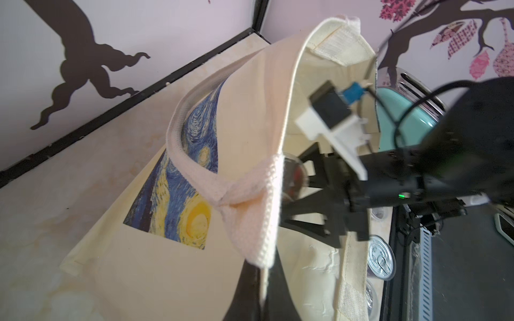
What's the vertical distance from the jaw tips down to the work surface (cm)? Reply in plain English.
The tool tip's height over the work surface is 28.4 centimetres.

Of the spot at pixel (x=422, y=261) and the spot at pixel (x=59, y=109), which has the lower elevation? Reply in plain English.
Of the spot at pixel (x=422, y=261) and the spot at pixel (x=59, y=109), the spot at pixel (x=422, y=261) is lower.

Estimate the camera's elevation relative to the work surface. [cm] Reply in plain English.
The camera is 38.7 centimetres above the work surface.

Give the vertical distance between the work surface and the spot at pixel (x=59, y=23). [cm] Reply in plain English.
Measured up from the work surface, the spot at pixel (x=59, y=23) is at 15.3 centimetres.

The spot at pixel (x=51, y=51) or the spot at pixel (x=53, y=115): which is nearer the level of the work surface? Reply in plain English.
The one that's lower is the spot at pixel (x=53, y=115).

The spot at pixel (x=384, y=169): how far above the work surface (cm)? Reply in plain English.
Measured up from the work surface, the spot at pixel (x=384, y=169) is at 27.0 centimetres.

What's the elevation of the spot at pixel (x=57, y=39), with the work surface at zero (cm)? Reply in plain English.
Measured up from the work surface, the spot at pixel (x=57, y=39) is at 13.4 centimetres.

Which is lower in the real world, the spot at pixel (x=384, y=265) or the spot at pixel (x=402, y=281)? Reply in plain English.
The one that's lower is the spot at pixel (x=402, y=281).

